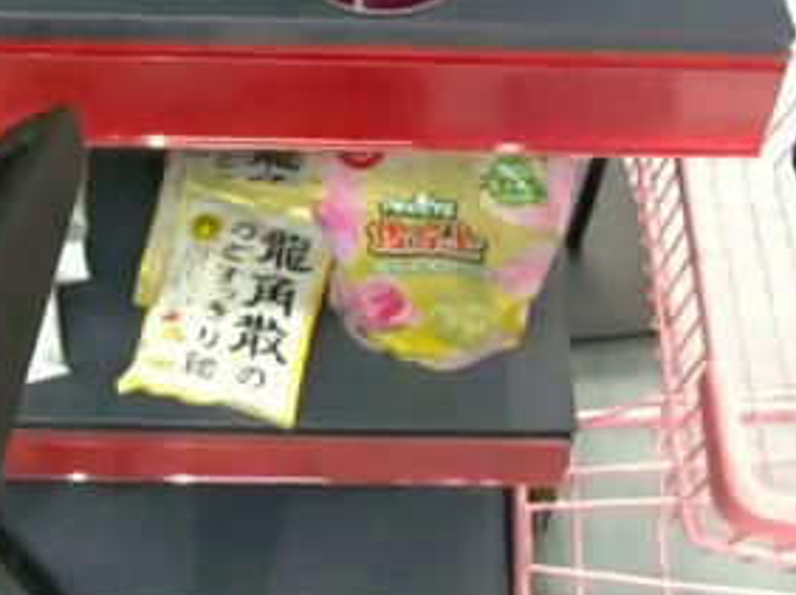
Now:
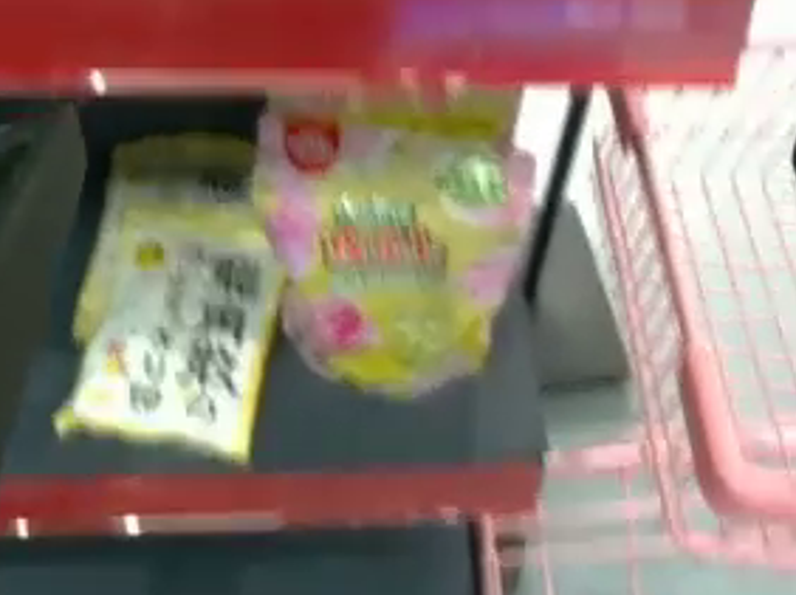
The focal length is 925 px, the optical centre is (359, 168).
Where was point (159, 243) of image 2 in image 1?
[214, 217]
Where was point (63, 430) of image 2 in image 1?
[124, 388]
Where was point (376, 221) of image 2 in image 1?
[419, 214]
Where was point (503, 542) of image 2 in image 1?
[536, 498]
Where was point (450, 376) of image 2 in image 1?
[488, 352]
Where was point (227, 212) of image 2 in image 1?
[281, 189]
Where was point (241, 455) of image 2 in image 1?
[287, 416]
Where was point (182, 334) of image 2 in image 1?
[234, 307]
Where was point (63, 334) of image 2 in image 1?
[124, 299]
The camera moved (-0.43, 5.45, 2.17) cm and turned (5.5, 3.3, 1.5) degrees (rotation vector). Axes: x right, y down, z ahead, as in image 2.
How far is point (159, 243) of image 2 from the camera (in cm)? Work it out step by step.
In image 1: (214, 217)
Lens distortion: small
With the camera's turn undone = (214, 217) rotated by (-5.5, -3.3, -1.5) degrees = (160, 312)
Shift in y = 312 - 243 = 69 px
Pixels from centre = 312 - 168 = 144 px
Depth = (focal length × move down - pixels from centre × move ahead) / shift = (925 × 5.45 - 144 × 2.17) / 69 = (5041.25 - 312.48) / 69 = 4728.77 / 69 = 68.5 cm
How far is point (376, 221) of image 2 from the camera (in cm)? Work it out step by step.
In image 1: (419, 214)
Lens distortion: small
With the camera's turn undone = (419, 214) rotated by (-5.5, -3.3, -1.5) degrees = (368, 303)
Shift in y = 303 - 221 = 82 px
Pixels from centre = 303 - 168 = 135 px
Depth = (focal length × move down - pixels from centre × move ahead) / shift = (925 × 5.45 - 135 × 2.17) / 82 = (5041.25 - 292.95) / 82 = 4748.3 / 82 = 57.9 cm
